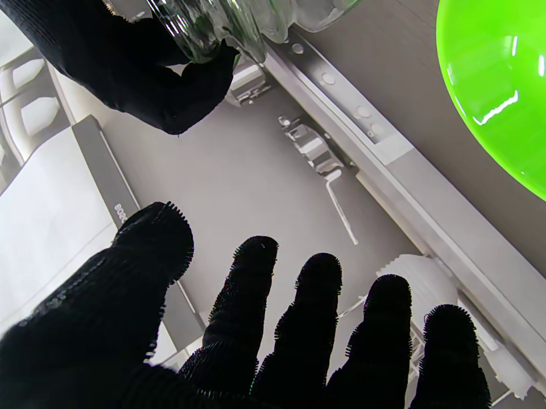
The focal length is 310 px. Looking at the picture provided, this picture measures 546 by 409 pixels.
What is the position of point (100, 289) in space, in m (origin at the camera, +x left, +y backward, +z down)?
(0.036, -0.064, 0.018)

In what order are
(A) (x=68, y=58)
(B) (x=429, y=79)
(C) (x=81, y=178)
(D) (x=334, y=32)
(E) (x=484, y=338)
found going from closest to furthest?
(A) (x=68, y=58) < (B) (x=429, y=79) < (E) (x=484, y=338) < (D) (x=334, y=32) < (C) (x=81, y=178)

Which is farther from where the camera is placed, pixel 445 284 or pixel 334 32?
pixel 334 32

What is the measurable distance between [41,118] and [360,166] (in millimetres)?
672

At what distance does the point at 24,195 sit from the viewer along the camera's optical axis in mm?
633

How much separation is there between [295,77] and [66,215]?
0.500 m

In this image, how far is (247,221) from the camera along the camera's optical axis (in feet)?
1.643

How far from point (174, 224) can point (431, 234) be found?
1.452ft

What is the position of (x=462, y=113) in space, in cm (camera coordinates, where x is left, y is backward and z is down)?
(-13.3, -21.9, -6.4)

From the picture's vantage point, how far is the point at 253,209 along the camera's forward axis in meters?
0.507

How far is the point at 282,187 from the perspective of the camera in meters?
0.513

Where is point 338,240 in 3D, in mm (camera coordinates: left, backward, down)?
(-98, -464, 54)

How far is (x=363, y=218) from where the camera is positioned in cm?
47.0

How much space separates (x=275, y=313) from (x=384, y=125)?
13.82 inches

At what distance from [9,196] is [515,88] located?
0.839m

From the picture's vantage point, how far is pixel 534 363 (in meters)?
0.370

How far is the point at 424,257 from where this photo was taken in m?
0.434

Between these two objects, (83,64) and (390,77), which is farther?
(390,77)

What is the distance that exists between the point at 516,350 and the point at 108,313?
1.617 feet

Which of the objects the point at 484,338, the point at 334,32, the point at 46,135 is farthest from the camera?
the point at 46,135

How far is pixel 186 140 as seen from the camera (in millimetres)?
586

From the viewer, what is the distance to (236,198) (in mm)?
521
